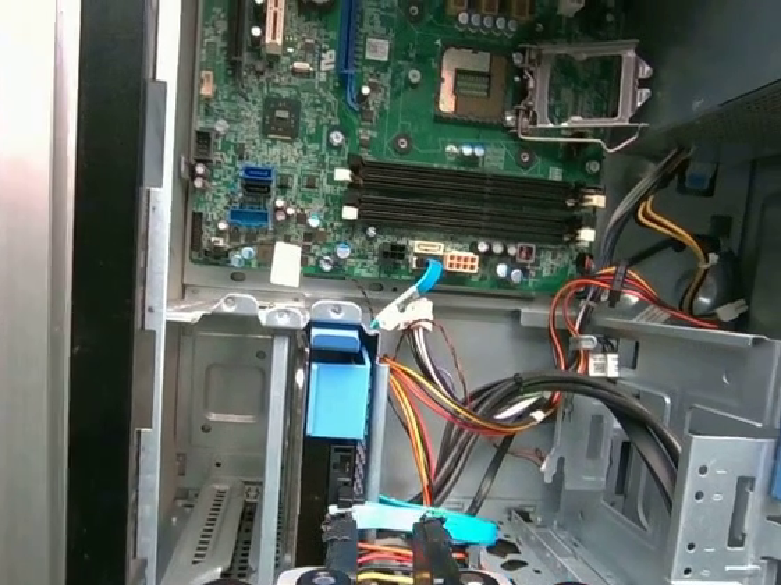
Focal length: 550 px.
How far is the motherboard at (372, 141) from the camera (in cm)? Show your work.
Physical size ~ 24.9 cm
Edge pixels: (194, 138), (602, 147)
Apparent size = sqrt((602 - 194)**2 + (147 - 138)**2) = 408 px
Depth = focal length * physical size / apparent size = 550 * 24.9 / 408 = 33.6 cm
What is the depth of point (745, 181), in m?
0.37
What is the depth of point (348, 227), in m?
0.33
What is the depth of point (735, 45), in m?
0.25
